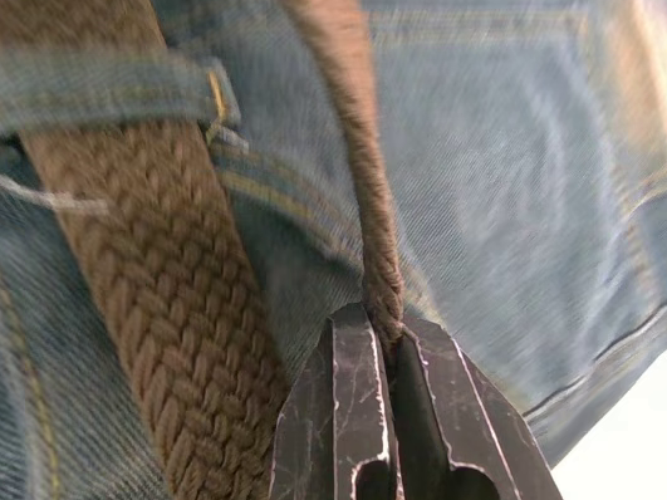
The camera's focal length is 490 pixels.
| braided belt pixel | [185, 309] |
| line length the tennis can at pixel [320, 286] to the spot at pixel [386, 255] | Not in frame |
